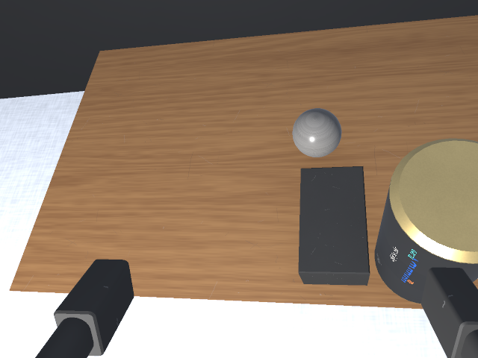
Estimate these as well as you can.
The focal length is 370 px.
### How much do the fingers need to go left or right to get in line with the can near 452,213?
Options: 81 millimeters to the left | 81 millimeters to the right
81 millimeters to the right

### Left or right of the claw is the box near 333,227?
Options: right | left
right

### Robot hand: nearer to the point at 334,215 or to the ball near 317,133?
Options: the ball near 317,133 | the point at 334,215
the point at 334,215

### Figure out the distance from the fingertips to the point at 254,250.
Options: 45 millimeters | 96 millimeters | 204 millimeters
204 millimeters

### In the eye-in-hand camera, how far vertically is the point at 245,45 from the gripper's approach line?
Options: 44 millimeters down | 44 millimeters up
44 millimeters up

